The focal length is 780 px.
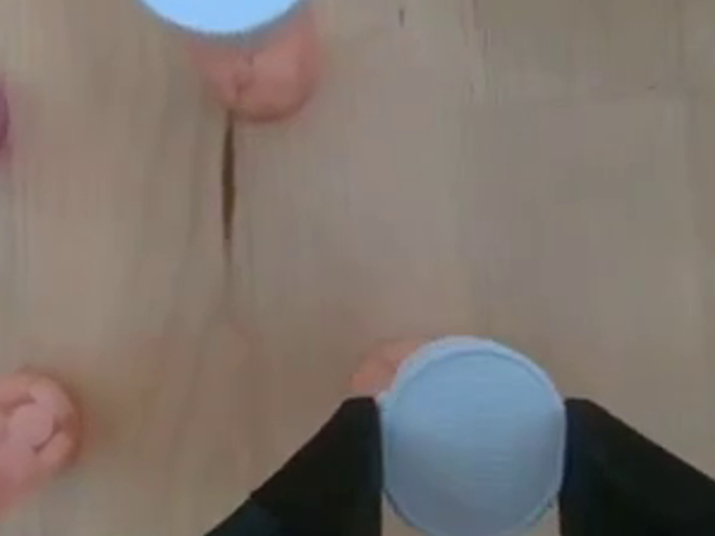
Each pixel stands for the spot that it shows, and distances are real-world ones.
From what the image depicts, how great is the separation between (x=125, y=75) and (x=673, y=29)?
0.113 m

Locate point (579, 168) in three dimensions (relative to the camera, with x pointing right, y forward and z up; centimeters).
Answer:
(4.6, 16.0, 2.0)

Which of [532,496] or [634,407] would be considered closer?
[532,496]

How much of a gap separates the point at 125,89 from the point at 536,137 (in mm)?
83

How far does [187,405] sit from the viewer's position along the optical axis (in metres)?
0.154

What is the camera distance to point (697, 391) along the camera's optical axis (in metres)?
0.160

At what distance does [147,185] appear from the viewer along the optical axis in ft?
0.508

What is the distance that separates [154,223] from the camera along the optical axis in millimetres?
155

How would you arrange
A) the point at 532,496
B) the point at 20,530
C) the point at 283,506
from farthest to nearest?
1. the point at 20,530
2. the point at 532,496
3. the point at 283,506

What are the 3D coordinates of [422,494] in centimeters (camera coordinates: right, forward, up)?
(0.8, 9.5, -2.8)

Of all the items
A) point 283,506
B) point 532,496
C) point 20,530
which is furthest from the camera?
point 20,530

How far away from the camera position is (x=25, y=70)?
154 millimetres

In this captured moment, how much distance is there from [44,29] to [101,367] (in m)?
0.066

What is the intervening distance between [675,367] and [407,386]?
88 millimetres

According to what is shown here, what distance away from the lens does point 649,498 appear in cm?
7.4

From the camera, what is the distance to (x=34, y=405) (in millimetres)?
145

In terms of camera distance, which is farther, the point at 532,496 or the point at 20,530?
the point at 20,530

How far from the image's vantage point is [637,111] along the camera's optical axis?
0.161m

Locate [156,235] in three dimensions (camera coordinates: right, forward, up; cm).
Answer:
(-3.9, 15.5, 0.6)

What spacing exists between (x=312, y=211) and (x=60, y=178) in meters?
0.049

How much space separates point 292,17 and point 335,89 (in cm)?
5.8

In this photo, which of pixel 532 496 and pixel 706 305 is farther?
pixel 706 305

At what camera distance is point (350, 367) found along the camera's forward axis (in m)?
0.156
